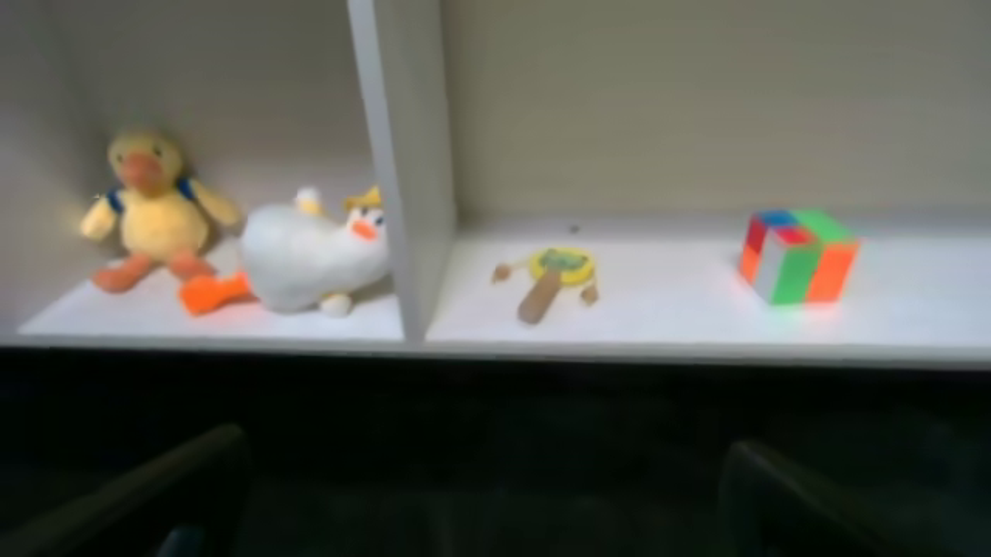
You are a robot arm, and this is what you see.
Operator: Measure the sideways offset of the puzzle cube at (x=799, y=246) from the jaws.
a. right 197 mm
b. left 197 mm
Robot: a. right 197 mm
Operator: What's the distance to the puzzle cube at (x=799, y=246) from the camera position?
a. 726 mm
b. 332 mm
c. 1073 mm
d. 491 mm
Robot: b. 332 mm
